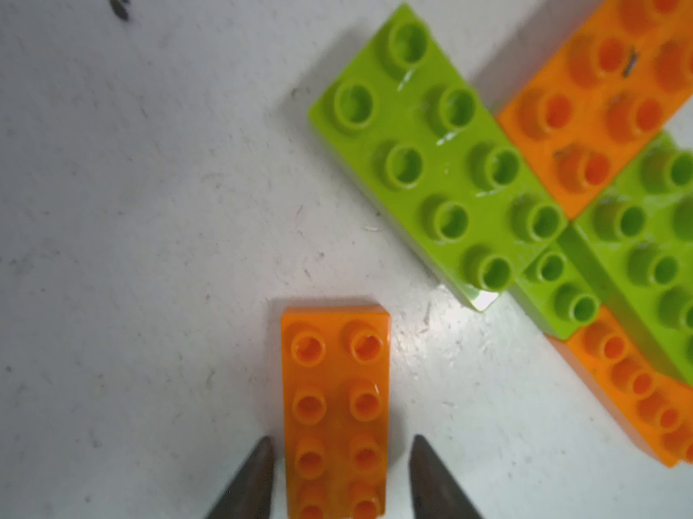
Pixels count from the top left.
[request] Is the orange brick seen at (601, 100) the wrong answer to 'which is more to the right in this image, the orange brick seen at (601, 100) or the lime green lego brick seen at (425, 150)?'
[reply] no
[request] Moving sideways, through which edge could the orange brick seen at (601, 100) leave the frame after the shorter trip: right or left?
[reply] right
